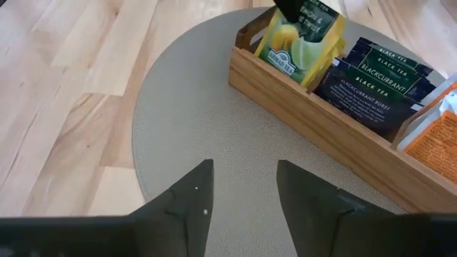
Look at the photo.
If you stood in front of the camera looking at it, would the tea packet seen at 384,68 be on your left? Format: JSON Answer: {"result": "yes"}
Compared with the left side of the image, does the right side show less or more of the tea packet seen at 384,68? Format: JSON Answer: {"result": "more"}
